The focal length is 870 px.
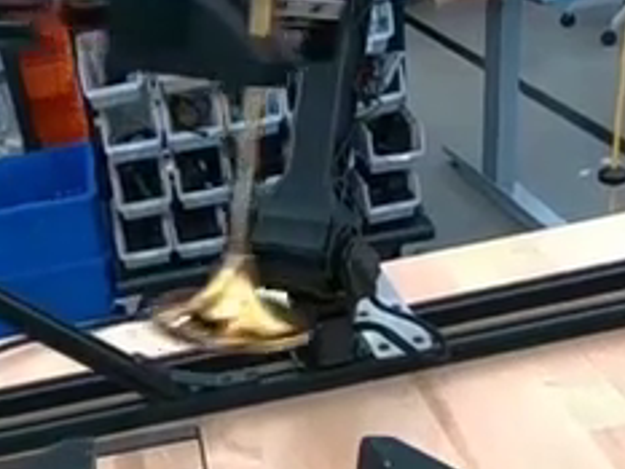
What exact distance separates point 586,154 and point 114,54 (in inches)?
115.90

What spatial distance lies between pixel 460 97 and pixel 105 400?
307.2cm

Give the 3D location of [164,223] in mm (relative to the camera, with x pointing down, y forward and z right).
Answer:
(-29, 2338, -404)

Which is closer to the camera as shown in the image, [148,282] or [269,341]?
[269,341]

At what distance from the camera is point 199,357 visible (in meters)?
0.766

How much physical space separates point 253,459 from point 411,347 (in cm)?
17.1

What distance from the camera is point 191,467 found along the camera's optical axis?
0.666m

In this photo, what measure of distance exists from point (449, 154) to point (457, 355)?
7.877 feet

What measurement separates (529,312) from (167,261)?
64.97 inches

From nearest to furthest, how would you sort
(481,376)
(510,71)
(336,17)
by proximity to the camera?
(336,17), (481,376), (510,71)

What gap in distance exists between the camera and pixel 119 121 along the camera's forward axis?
2.246 m

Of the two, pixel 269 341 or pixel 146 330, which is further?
pixel 146 330

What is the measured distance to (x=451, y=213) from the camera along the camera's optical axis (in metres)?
2.767

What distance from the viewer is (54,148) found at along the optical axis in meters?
2.491

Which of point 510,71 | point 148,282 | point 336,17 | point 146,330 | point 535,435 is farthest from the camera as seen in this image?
point 510,71

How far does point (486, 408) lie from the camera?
0.712 metres

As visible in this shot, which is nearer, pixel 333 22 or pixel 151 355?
pixel 333 22

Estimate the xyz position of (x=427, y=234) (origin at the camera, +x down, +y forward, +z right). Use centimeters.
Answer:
(0.7, 251.4, 30.1)

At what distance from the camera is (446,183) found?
2.966 meters

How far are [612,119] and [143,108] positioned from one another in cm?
185.3

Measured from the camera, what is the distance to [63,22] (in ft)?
1.178

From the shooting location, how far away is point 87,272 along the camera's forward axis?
2241mm

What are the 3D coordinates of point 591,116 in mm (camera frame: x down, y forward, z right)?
(-409, 3421, 968)
